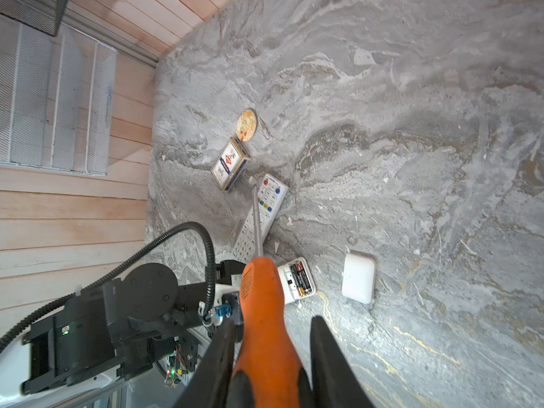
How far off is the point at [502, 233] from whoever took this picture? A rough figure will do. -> about 9 in
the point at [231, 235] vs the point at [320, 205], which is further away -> the point at [231, 235]
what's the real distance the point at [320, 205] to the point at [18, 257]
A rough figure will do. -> about 31 in
